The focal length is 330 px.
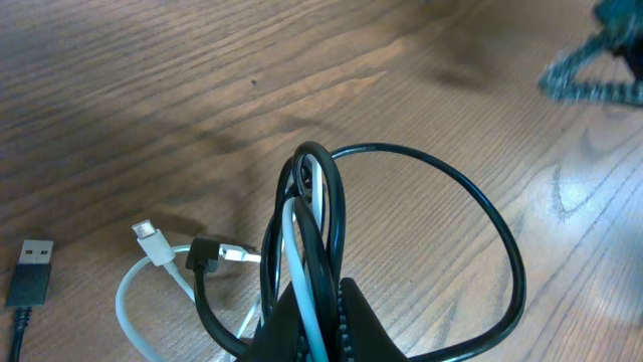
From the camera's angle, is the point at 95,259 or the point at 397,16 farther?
the point at 397,16

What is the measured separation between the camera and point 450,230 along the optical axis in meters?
0.27

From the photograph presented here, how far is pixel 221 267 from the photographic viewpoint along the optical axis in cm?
20.4

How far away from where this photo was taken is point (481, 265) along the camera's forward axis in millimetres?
274

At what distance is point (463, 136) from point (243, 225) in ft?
0.71

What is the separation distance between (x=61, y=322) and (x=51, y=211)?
60 mm

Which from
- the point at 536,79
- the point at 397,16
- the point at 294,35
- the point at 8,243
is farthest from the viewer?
the point at 536,79

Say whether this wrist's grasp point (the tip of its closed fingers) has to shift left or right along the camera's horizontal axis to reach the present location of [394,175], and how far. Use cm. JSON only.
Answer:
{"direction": "right", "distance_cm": 5.8}

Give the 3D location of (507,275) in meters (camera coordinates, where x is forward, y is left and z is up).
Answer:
(0.281, -0.160, -0.081)

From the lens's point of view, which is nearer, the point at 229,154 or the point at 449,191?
the point at 229,154

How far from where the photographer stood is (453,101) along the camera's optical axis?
12.20 inches

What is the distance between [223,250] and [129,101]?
11.6 centimetres

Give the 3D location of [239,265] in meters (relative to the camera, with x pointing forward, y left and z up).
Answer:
(0.208, 0.054, -0.054)

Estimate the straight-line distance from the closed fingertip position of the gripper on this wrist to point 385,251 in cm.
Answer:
15.9

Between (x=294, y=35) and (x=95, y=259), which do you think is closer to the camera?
(x=95, y=259)

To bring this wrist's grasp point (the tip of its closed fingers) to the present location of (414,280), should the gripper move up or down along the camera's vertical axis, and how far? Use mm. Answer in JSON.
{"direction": "down", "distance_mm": 42}

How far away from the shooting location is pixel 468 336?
0.831ft

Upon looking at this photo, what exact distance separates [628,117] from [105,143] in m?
0.56

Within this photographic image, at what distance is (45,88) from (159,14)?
8.9cm

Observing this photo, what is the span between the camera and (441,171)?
284mm

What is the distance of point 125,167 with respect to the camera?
0.20 metres

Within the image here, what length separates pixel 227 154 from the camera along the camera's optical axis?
223 millimetres

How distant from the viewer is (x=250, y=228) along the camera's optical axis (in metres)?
0.22

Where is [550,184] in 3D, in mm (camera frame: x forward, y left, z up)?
(328, -230, -3)

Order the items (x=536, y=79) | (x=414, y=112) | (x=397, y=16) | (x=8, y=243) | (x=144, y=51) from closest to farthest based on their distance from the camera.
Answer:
(x=8, y=243) < (x=144, y=51) < (x=414, y=112) < (x=397, y=16) < (x=536, y=79)

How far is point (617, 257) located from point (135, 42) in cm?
48.2

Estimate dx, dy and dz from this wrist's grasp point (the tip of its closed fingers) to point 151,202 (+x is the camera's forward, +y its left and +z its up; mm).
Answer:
(105, 105, 21)
